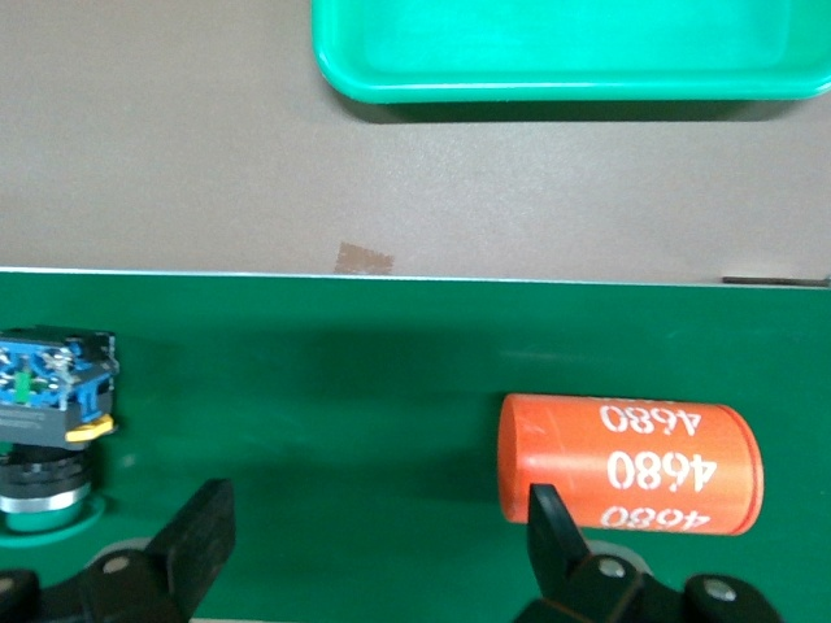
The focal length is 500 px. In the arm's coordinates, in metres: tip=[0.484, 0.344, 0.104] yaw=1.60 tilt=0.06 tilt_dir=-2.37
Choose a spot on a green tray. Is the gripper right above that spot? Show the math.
Green tray: pixel (344, 396)
Spot straight below the gripper: (395, 451)
Error right in the image ≈ -0.020 m
Error up in the image ≈ 0.024 m
Image right, in the arm's axes = (cos(yaw), sin(yaw)) = (cos(1.60), sin(1.60)) = (-0.029, 1.000)
Image up, in the arm's axes = (-sin(yaw), cos(yaw)) = (-1.000, -0.029)
Move = error right · image right + error up · image up = -0.020 · (-0.029, 1.000) + 0.024 · (-1.000, -0.029) = (-0.023, -0.021) m
Goal = tip + move = (0.484, 0.344) + (-0.023, -0.021) = (0.461, 0.323) m
Distance to move = √((-0.023)² + (-0.021)²) = 0.031 m
Lined up (within 0.02 m)? 0.031 ≥ 0.02, so no
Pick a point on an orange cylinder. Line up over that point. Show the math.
Orange cylinder: pixel (630, 464)
Spot straight below the gripper: (395, 451)
Error right in the image ≈ 0.081 m
Error up in the image ≈ 0.009 m (measured parallel to the ground, though from here the point appears below the landing spot)
Image right, in the arm's axes = (cos(yaw), sin(yaw)) = (cos(1.60), sin(1.60)) = (-0.029, 1.000)
Image up, in the arm's axes = (-sin(yaw), cos(yaw)) = (-1.000, -0.029)
Move = error right · image right + error up · image up = 0.081 · (-0.029, 1.000) + 0.009 · (-1.000, -0.029) = (-0.011, 0.081) m
Goal = tip + move = (0.484, 0.344) + (-0.011, 0.081) = (0.473, 0.425) m
Distance to move = √((-0.011)² + 0.081²) = 0.082 m
Lined up before moving (within 0.02 m)? 0.082 ≥ 0.02, so no
